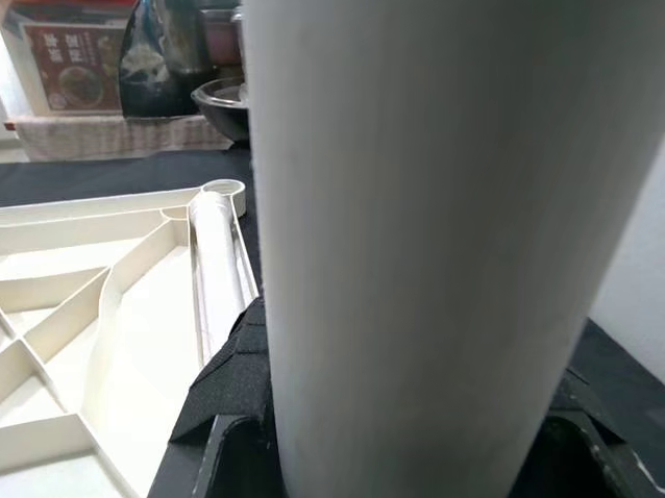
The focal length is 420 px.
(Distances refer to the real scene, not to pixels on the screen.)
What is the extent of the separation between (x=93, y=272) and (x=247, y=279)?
0.147 meters

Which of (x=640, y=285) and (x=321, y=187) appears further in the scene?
(x=640, y=285)

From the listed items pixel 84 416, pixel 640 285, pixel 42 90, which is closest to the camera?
pixel 84 416

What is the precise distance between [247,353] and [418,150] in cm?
4.7

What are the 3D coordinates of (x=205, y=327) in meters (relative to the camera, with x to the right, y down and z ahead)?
(-0.093, 0.058, 0.313)

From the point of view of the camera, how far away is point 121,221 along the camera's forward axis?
460 millimetres

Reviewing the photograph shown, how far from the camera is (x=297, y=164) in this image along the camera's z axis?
0.148 ft

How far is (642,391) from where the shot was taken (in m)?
0.302

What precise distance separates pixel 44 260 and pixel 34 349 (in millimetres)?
149

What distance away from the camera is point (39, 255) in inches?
17.02

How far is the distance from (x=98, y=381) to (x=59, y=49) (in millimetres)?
943

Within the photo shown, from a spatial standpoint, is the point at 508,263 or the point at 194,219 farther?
the point at 194,219

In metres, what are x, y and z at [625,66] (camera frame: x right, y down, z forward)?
(0.027, -0.017, 0.039)

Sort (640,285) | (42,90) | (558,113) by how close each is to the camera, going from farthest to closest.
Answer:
(42,90)
(640,285)
(558,113)

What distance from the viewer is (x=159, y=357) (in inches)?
12.21

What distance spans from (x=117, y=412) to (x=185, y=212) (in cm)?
26.5

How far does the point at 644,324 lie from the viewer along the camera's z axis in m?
0.350

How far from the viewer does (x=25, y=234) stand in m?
0.437

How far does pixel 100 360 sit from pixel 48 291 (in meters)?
0.111

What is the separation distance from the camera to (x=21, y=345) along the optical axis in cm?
30.1

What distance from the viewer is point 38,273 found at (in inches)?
16.03

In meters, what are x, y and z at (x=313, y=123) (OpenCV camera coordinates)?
(-0.002, -0.013, 0.043)

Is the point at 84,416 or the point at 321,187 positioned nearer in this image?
the point at 321,187
